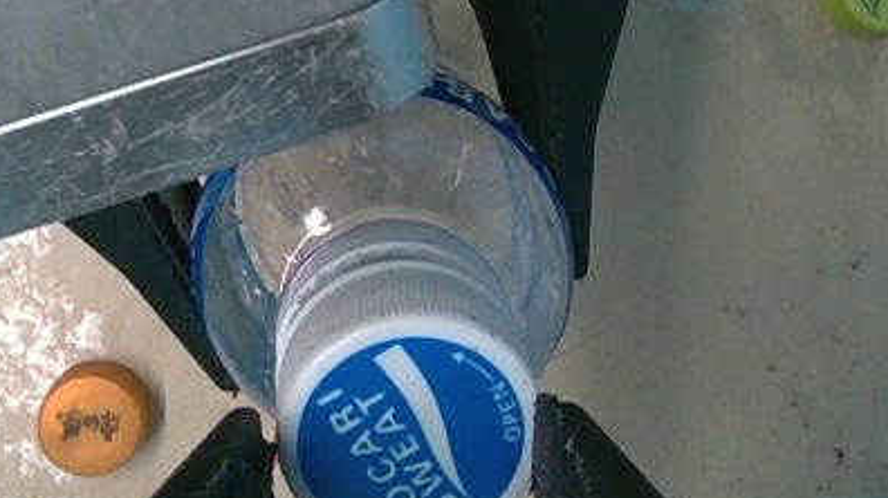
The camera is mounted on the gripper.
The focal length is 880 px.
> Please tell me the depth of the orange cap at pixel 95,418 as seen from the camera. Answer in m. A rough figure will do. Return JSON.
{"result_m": 0.24}
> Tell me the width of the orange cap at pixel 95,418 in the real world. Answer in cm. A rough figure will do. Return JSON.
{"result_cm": 3}
